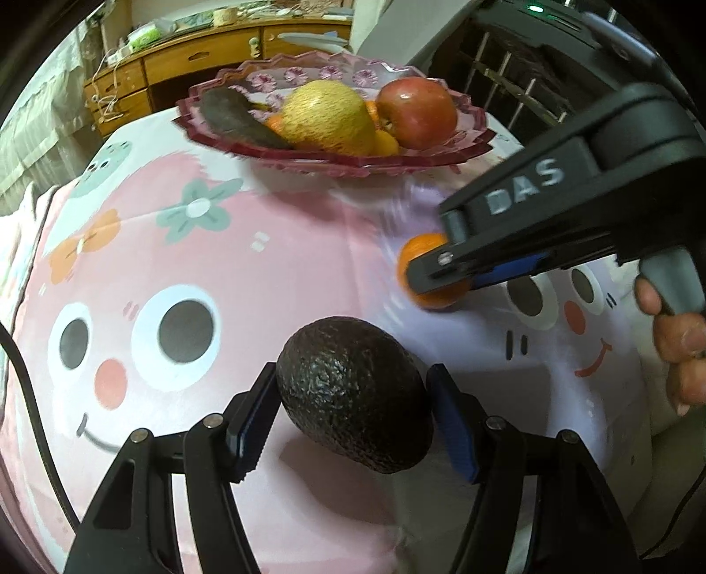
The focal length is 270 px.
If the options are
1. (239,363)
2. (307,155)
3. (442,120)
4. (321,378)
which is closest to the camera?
(321,378)

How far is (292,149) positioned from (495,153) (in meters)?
0.283

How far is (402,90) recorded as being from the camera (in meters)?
0.158

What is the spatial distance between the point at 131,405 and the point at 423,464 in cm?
17.7

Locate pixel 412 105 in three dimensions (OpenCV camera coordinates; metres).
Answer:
(0.045, -0.143, 0.160)

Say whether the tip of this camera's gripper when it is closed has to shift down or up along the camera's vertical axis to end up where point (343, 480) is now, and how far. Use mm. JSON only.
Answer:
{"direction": "down", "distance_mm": 60}

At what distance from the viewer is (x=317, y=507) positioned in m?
0.111

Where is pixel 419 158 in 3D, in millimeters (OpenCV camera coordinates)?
(37, -78, 131)

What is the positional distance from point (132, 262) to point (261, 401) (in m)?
0.165

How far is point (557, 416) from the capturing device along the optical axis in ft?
0.475

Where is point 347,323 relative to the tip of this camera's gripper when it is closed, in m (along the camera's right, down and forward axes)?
(-0.002, -0.025, -0.023)

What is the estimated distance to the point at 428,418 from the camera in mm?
104

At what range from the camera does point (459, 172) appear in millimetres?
248

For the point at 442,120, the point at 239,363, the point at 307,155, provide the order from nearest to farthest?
the point at 307,155, the point at 239,363, the point at 442,120

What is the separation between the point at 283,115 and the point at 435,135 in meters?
0.116

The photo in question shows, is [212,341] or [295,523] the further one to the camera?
[212,341]

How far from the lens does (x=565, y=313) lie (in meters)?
0.187

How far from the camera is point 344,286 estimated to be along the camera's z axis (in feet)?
0.559

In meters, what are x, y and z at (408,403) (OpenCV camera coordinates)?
(0.021, 0.039, 0.095)

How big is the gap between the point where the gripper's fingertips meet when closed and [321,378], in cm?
4.2

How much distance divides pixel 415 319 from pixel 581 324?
0.175 metres

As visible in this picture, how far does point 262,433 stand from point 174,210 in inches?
7.67

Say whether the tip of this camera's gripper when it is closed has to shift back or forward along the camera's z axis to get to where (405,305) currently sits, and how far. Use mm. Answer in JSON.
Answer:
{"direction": "forward", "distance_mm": 39}

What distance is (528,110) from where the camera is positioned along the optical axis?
387mm

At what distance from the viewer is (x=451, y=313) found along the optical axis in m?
0.171

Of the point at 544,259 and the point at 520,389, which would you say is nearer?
the point at 544,259

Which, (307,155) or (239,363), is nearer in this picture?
(307,155)
